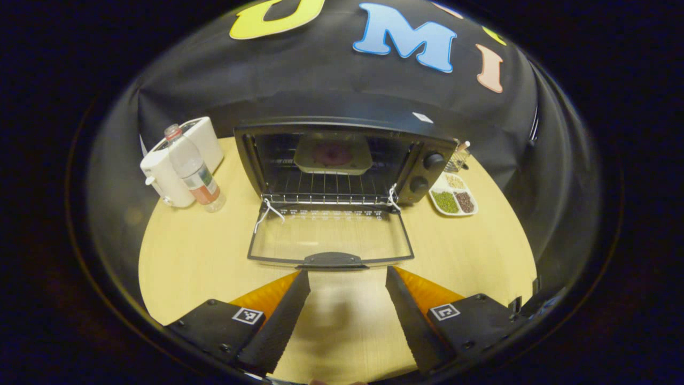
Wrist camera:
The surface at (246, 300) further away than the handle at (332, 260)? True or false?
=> False
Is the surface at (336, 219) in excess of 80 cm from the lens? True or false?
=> False
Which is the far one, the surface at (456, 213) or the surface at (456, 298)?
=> The surface at (456, 213)
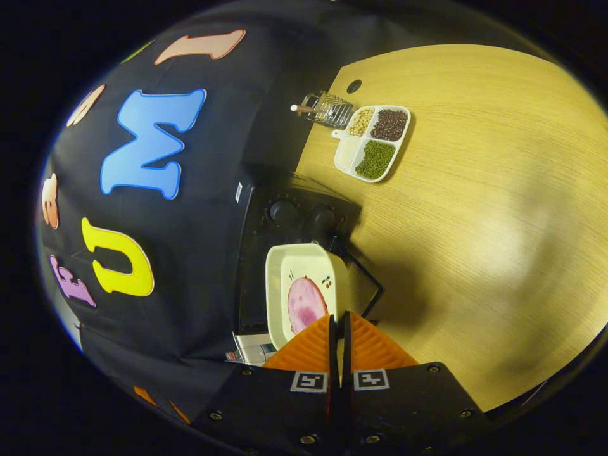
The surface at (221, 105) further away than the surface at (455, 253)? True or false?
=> True
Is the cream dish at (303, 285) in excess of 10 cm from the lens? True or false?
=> True
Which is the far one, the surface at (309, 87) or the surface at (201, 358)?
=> The surface at (201, 358)
